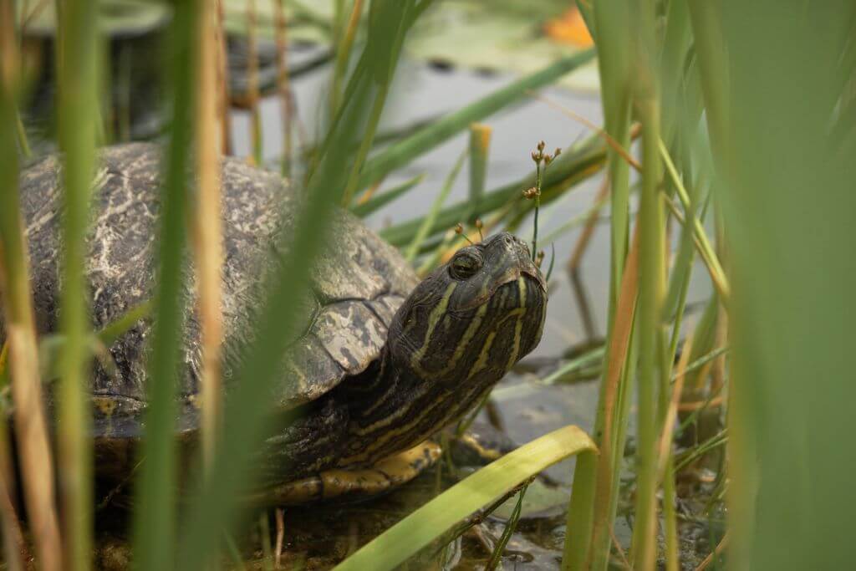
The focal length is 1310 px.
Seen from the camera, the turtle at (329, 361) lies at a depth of 51 cm.
